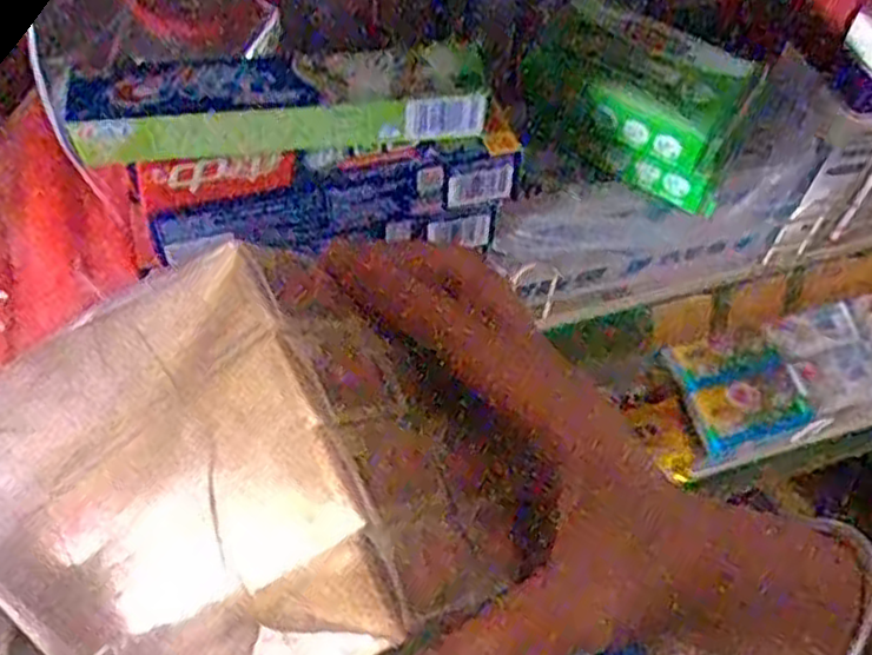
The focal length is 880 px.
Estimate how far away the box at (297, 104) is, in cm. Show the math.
Opposite edges: (63, 119), (488, 90)
Actual span ≈ 20.9 cm
Span in pixels = sqrt((488 - 63)^2 + (119 - 90)^2) = 426 px
Depth = focal length * actual span / span in pixels = 880 * 20.9 / 426 = 43.2 cm
